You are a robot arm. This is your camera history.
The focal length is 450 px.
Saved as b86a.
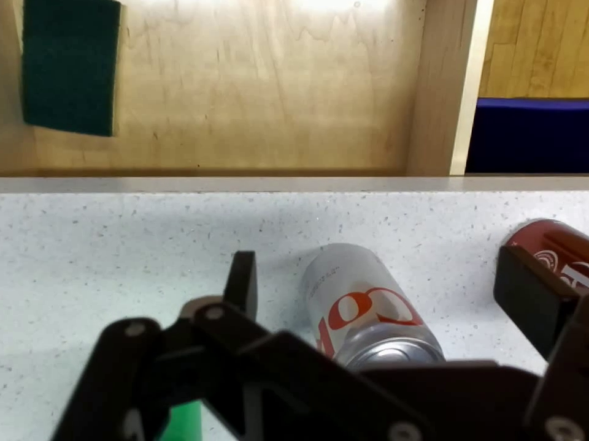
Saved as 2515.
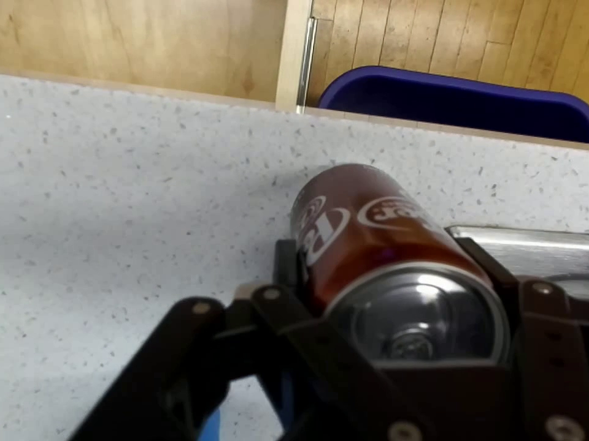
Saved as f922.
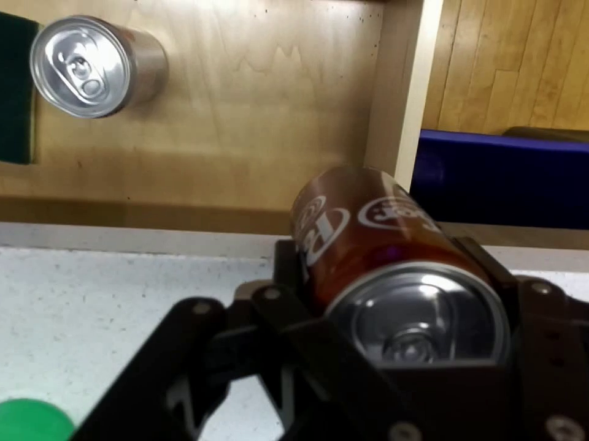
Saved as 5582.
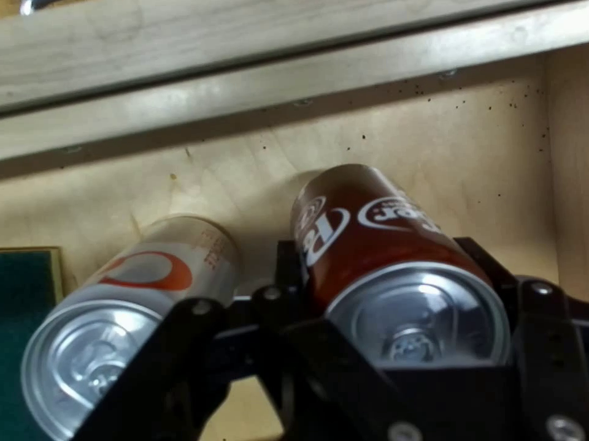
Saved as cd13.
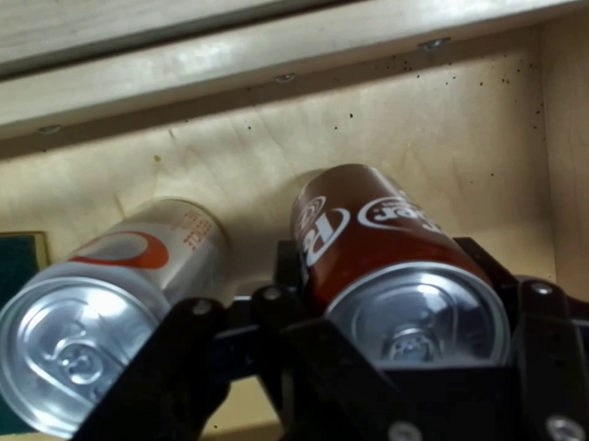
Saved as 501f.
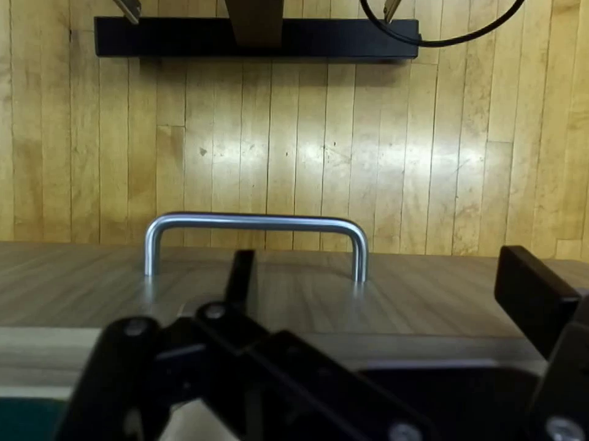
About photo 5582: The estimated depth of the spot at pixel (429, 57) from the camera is 13.0 cm.
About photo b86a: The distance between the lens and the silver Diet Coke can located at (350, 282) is 24.4 cm.
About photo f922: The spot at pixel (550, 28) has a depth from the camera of 100.7 cm.
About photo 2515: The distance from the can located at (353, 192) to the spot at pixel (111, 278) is 13.6 cm.
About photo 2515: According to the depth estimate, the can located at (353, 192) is 16.6 cm from the camera.
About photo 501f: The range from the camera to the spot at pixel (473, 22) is 90.4 cm.
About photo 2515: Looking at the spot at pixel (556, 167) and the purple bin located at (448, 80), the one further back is the purple bin located at (448, 80).
